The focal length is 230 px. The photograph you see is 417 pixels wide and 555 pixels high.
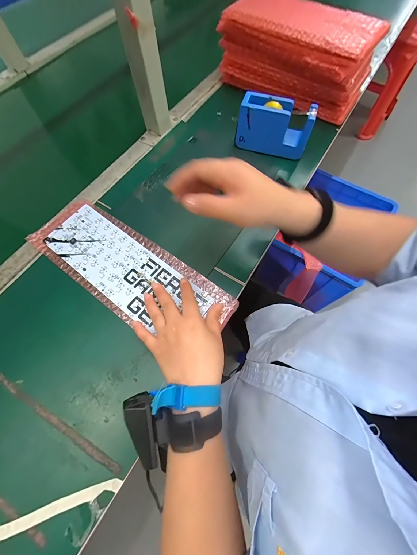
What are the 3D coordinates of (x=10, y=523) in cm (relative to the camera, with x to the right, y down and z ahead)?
(-21.1, 26.2, 24.8)

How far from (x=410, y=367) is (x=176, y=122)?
22.18 inches

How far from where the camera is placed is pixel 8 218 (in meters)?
0.79

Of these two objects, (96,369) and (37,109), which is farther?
(37,109)

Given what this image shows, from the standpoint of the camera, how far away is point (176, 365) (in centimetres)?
26.0

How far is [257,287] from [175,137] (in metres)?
0.40

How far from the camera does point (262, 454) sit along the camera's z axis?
193 millimetres

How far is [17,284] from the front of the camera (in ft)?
1.17

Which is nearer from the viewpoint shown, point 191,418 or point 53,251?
point 191,418

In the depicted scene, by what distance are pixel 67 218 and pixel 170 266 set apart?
0.673ft

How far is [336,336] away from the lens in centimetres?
22.0

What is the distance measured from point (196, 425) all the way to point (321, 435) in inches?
4.57

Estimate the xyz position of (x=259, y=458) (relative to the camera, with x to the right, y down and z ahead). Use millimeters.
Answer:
(42, 151, 194)

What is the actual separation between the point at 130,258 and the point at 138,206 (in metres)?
0.10

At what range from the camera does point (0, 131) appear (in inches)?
27.70

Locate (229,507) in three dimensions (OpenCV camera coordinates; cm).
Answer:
(2.1, 23.4, 23.7)

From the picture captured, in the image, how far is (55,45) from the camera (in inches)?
23.91

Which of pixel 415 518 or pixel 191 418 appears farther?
pixel 191 418

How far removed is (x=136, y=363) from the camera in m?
0.31

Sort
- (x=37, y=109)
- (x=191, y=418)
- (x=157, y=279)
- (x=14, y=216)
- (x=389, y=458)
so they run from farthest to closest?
(x=14, y=216), (x=37, y=109), (x=157, y=279), (x=191, y=418), (x=389, y=458)

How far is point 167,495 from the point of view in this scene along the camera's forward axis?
0.24m

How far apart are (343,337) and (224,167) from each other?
0.655 feet

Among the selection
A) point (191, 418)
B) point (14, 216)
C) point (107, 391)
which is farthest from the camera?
point (14, 216)
